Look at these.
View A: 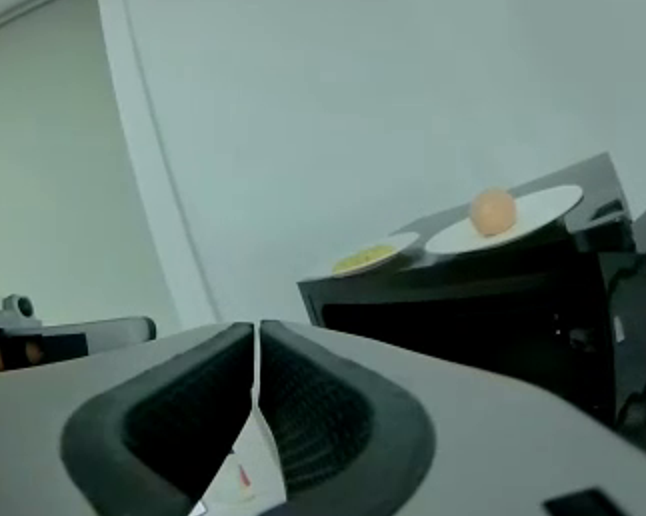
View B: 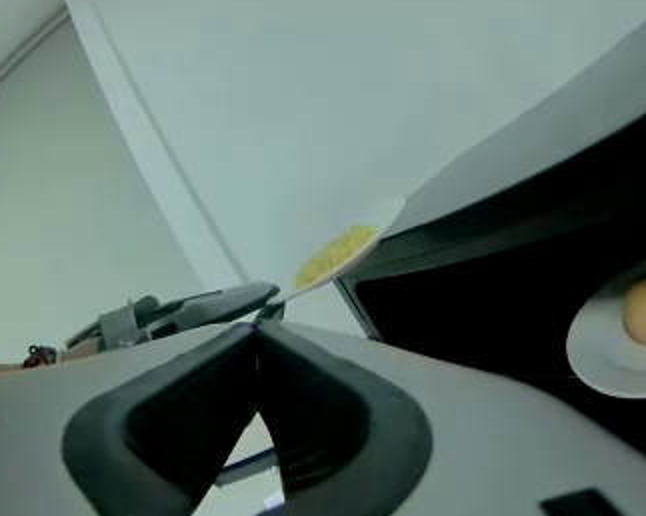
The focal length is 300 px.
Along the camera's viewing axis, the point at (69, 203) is 35.7 in out.
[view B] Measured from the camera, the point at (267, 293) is 10.1 in away.
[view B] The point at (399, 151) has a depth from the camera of 29.8 in.
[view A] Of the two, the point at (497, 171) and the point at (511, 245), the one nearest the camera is the point at (511, 245).
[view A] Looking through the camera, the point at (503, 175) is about 35.4 in away.
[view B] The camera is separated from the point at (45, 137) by 34.3 in.
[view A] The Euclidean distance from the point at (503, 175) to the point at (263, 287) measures 32.0 in.
